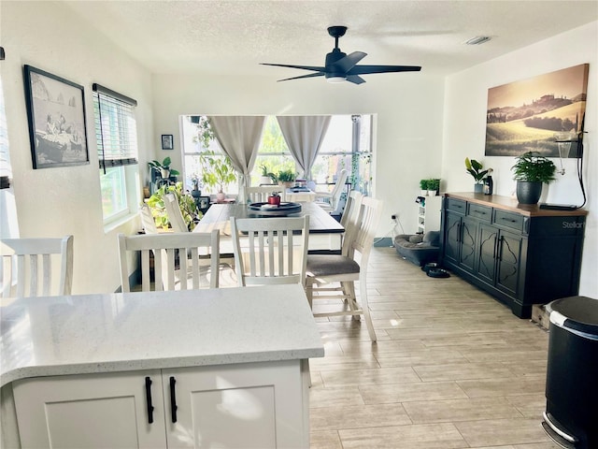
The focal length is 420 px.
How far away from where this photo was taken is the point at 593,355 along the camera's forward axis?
1.92 meters

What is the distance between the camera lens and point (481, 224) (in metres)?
4.12

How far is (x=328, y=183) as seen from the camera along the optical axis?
8.45 meters

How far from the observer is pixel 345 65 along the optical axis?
324 cm

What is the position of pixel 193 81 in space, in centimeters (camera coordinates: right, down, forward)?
(-137, -186, 552)

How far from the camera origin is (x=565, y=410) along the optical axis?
2.02 meters

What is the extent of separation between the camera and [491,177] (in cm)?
473

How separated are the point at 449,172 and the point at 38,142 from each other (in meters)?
4.93

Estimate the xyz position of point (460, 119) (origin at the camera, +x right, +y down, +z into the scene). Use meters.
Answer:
(2.11, -1.38, 5.53)

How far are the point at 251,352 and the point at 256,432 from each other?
0.77ft

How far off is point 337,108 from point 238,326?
198 inches

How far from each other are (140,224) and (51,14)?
7.98 ft

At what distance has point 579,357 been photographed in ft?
6.44

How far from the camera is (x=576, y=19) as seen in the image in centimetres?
329

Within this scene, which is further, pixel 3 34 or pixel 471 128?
pixel 471 128

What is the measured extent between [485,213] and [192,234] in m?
3.16

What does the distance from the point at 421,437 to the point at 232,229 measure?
4.75ft

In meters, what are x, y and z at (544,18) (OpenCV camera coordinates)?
(1.90, -1.59, 3.27)

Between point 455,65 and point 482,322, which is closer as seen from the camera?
point 482,322

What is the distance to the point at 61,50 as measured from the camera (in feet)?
9.61

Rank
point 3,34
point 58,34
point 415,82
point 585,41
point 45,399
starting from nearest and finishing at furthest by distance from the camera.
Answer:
point 45,399 → point 3,34 → point 58,34 → point 585,41 → point 415,82

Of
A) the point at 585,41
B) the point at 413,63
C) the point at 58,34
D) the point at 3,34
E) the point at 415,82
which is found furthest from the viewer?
the point at 415,82

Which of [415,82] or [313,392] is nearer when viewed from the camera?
[313,392]
